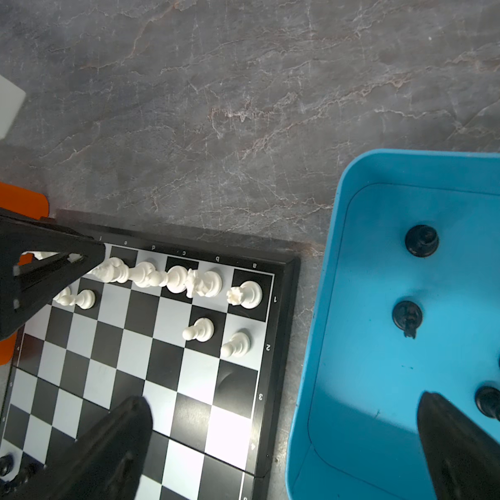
| range to the blue tray at <498, 157> from gripper tips (centimetres) | 13.7 |
